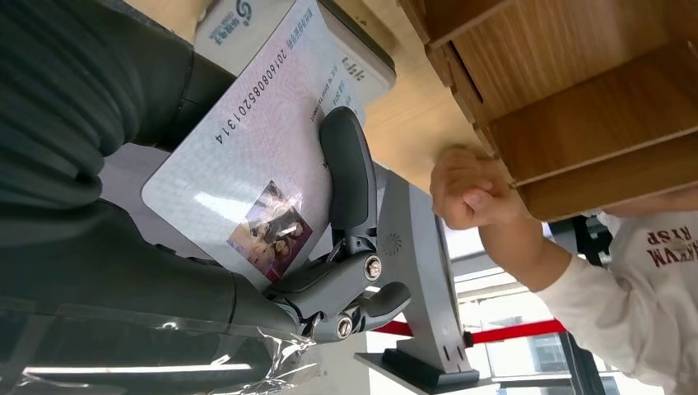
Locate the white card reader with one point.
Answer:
(346, 66)

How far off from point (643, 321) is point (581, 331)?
95 millimetres

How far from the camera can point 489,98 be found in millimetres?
233

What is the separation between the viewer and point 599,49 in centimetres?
20.0

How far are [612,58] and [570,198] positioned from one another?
8.4 centimetres

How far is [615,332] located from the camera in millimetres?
603

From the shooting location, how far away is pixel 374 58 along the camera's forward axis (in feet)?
0.809

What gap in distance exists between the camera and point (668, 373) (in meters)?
0.581

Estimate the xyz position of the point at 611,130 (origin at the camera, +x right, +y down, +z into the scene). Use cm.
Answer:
(14.7, -4.0, 19.6)

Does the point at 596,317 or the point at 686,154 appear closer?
the point at 686,154

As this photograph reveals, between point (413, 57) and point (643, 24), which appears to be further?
point (413, 57)

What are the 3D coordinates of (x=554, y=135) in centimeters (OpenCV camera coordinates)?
(12.5, -4.1, 21.4)

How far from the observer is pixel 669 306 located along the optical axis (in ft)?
1.950

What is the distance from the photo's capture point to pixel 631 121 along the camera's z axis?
19.1cm

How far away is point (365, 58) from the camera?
0.242 meters

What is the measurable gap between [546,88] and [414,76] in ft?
0.359

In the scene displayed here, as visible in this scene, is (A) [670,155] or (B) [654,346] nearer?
(A) [670,155]
